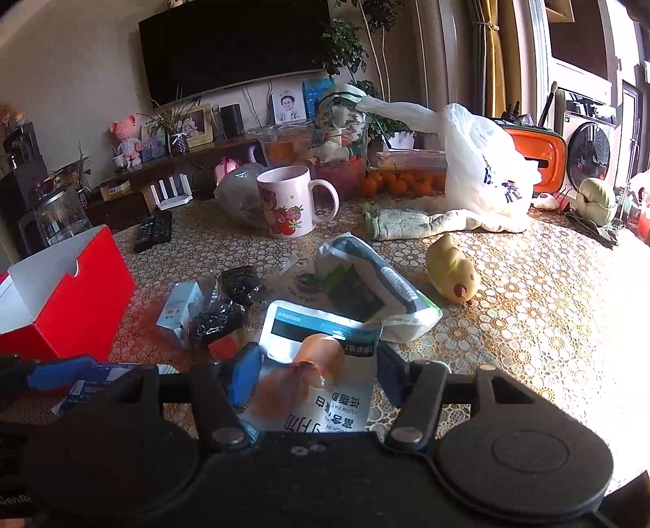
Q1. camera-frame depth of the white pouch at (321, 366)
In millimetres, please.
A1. 135 mm.

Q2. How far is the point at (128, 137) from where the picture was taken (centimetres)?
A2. 162.8 cm.

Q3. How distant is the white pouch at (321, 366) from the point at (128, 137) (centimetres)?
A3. 223.7 cm.

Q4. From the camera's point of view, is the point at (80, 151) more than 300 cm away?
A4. No.

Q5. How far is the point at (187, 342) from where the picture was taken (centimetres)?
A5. 28.7 cm.

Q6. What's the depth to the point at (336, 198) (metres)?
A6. 0.436 m.

